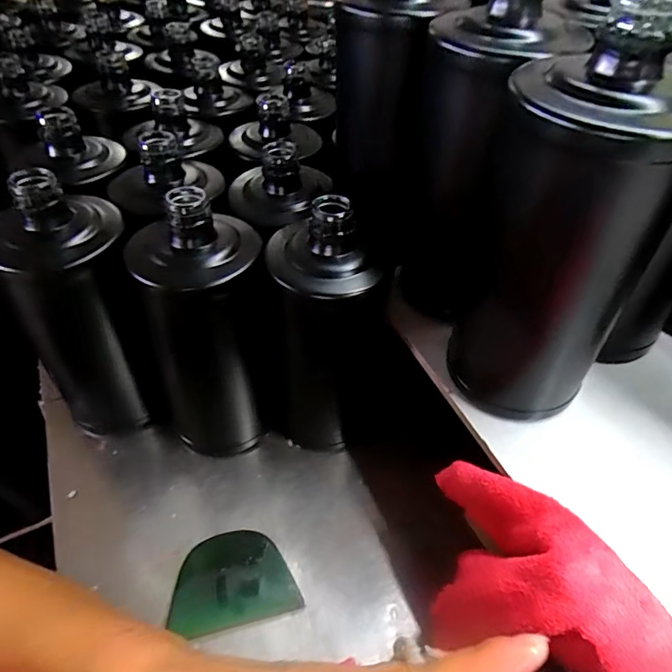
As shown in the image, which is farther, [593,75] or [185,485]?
[185,485]

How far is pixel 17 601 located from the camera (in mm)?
242

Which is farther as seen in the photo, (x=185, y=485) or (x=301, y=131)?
(x=301, y=131)

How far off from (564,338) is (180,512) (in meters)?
0.280

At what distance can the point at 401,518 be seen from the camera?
1.157 ft

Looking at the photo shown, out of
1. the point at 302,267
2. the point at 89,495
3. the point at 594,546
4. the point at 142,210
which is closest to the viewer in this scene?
the point at 594,546

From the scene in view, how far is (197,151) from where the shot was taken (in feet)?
1.271

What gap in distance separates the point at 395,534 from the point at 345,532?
0.035 m

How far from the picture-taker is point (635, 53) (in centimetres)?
16.8

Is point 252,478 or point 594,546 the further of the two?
point 252,478

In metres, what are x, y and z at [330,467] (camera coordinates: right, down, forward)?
(-0.004, 0.102, 0.380)

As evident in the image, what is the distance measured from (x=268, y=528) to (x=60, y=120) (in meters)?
0.324

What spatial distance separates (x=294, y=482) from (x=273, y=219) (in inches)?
7.60

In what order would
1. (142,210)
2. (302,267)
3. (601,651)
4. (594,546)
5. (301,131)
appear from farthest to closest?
(301,131)
(142,210)
(302,267)
(594,546)
(601,651)

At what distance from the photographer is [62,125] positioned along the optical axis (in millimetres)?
355

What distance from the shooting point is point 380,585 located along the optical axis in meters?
0.323

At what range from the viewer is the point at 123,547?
333 mm

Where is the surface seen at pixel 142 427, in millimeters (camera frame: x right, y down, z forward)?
(-157, 74, 402)

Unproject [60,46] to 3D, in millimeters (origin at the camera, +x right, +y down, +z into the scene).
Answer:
(-301, -317, 544)

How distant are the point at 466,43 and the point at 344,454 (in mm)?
288

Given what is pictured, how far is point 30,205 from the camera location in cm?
28.0

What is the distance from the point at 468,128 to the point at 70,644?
30.5 cm

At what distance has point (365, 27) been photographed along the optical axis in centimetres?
28.2
